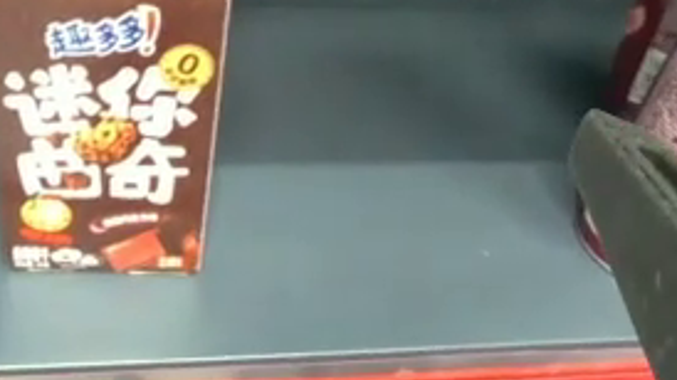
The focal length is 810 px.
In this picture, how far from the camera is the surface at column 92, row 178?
about 323 millimeters

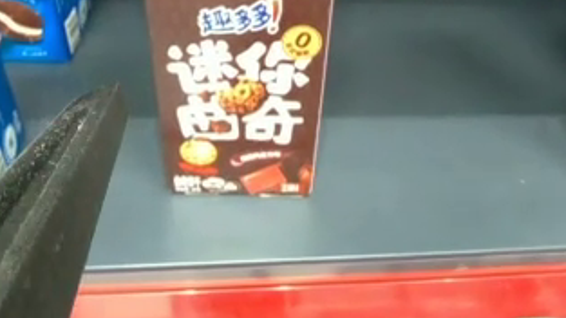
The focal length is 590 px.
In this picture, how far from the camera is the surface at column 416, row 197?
about 384 millimeters

